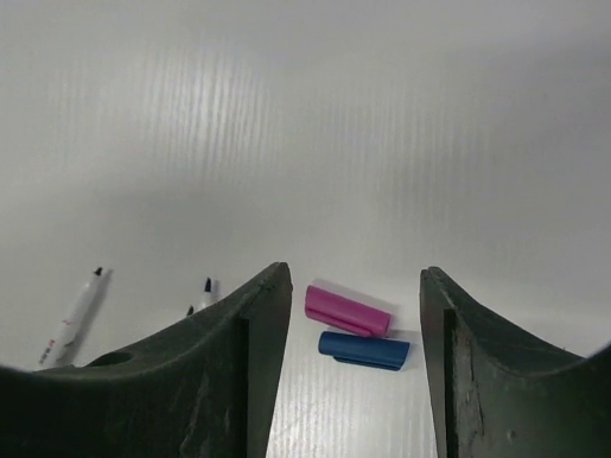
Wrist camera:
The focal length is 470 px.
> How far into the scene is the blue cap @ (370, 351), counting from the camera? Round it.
The blue cap @ (370, 351) sits about 8 inches away.
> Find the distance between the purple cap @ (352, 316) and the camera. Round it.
The camera is 8 inches from the purple cap @ (352, 316).
